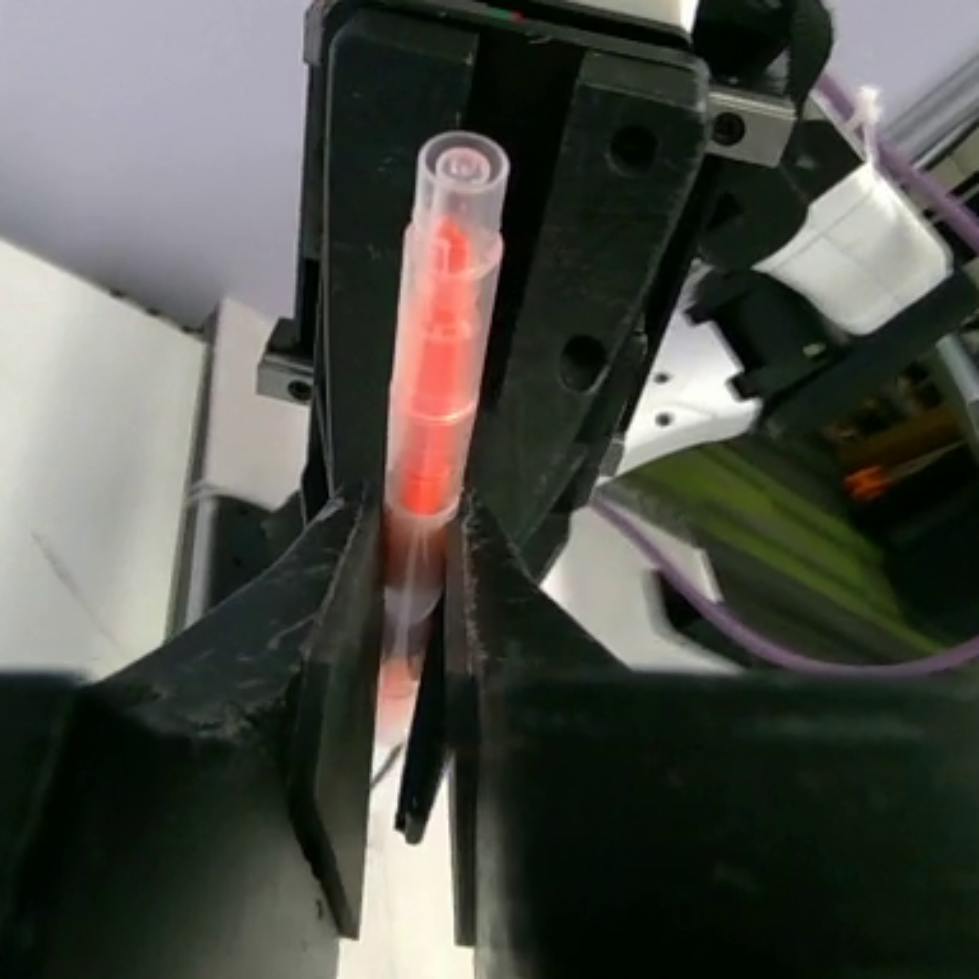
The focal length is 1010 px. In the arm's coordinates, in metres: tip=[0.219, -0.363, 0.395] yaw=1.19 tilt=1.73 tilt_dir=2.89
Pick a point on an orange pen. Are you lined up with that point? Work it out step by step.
Orange pen: at (437, 348)
Spot straight below the gripper: below the picture
Offset right in the picture ≈ -0.023 m
Offset up in the picture ≈ -0.015 m, after correcting for the viewing angle (in raw pixels, the point is above the landing spot)
Picture right, in the arm's axes = (cos(yaw), sin(yaw)) = (cos(1.19), sin(1.19)) = (0.372, 0.928)
Picture up, in the arm's axes = (-sin(yaw), cos(yaw)) = (-0.928, 0.372)
Move = offset right · picture right + offset up · picture up = -0.023 · (0.372, 0.928) + (-0.015) · (-0.928, 0.372) = (0.005, -0.027) m
Target = tip + move = (0.219, -0.363) + (0.005, -0.027) = (0.224, -0.390) m
Distance to move = √(0.005² + (-0.027)²) = 0.027 m
Lined up (within 0.02 m)? 0.027 ≥ 0.02, so no
